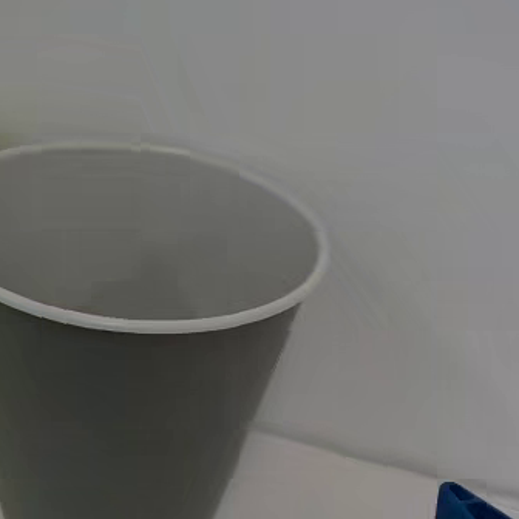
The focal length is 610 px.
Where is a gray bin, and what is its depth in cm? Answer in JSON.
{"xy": [124, 362], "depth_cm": 25.3}
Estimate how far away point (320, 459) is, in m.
0.519
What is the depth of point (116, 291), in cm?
44.9
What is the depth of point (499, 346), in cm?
44.1
